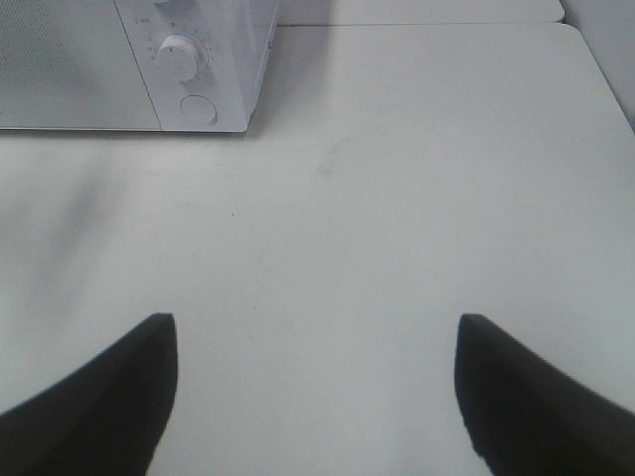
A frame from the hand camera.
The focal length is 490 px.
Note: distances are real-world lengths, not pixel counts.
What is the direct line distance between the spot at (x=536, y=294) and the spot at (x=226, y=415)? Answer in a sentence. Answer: The segment joining the spot at (x=536, y=294) and the spot at (x=226, y=415) has a length of 0.255 m.
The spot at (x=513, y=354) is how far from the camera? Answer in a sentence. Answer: The picture puts the spot at (x=513, y=354) at a depth of 0.097 m.
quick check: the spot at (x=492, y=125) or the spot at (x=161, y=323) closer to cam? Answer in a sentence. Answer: Of the spot at (x=161, y=323) and the spot at (x=492, y=125), the one nearer the lens is the spot at (x=161, y=323).
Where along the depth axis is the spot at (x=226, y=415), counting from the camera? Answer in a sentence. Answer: The camera sees the spot at (x=226, y=415) at a depth of 0.347 m.
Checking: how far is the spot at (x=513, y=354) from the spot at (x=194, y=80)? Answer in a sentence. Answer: The Euclidean distance from the spot at (x=513, y=354) to the spot at (x=194, y=80) measures 0.439 m.
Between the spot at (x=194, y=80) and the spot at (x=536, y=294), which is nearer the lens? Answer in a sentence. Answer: Between the spot at (x=536, y=294) and the spot at (x=194, y=80), the lens is nearest to the spot at (x=536, y=294).
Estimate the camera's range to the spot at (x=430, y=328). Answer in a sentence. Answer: The z-distance from the camera to the spot at (x=430, y=328) is 0.382 m.
